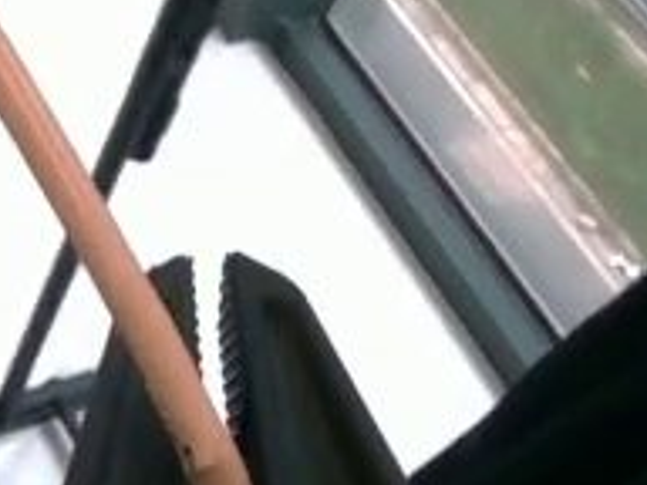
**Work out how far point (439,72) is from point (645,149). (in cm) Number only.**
37.9

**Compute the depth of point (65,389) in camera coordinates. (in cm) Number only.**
141.0

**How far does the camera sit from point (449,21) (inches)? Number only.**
71.0

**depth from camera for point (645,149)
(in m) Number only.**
1.585

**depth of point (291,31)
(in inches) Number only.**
79.5

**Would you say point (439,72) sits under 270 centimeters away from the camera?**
Yes.

